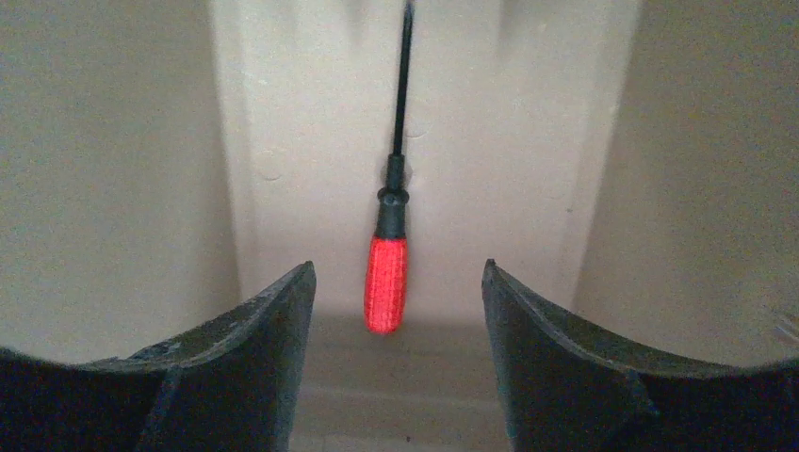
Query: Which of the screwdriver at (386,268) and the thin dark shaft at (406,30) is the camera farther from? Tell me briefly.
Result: The screwdriver.
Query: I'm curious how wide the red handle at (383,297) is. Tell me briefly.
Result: I'd estimate 2.3cm.
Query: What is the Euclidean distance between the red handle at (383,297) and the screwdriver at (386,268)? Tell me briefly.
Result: Just about 1.7cm.
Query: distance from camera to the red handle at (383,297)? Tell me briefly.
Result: Close to 22.8cm.
